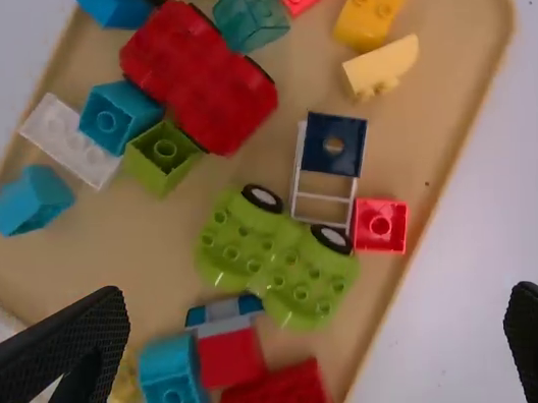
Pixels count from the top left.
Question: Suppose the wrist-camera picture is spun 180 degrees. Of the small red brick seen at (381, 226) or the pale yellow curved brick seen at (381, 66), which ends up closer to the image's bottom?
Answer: the pale yellow curved brick

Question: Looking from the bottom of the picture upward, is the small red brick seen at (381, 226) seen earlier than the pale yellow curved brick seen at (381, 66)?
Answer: yes

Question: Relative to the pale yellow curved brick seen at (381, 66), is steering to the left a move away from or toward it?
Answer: away from

